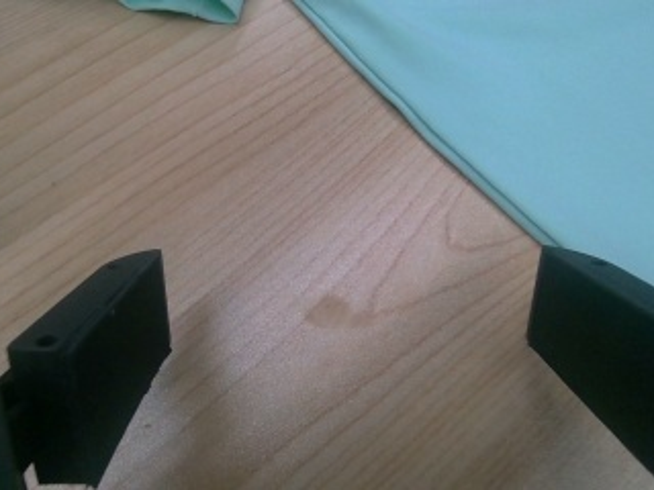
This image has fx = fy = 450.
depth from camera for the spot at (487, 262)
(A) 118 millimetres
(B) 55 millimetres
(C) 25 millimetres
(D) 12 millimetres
A

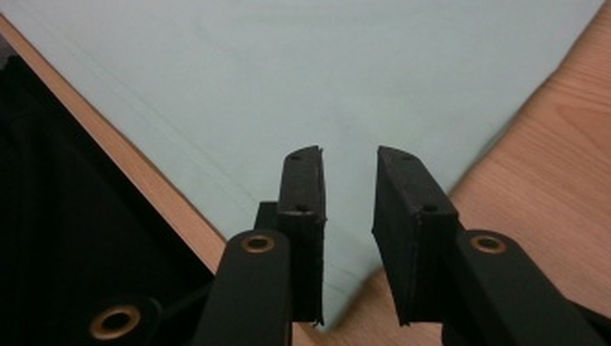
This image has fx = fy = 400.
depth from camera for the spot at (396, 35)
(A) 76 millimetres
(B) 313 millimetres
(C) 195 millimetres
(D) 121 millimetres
C

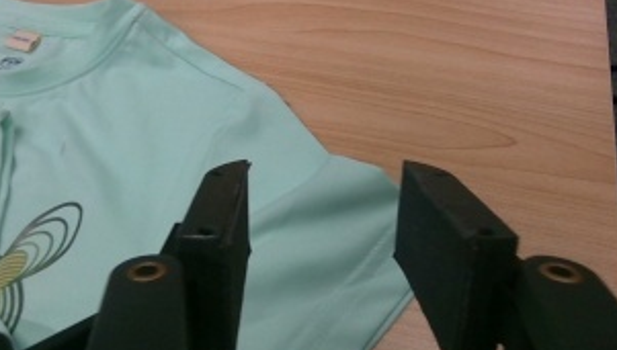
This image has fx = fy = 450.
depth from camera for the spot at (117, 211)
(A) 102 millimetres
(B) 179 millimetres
B

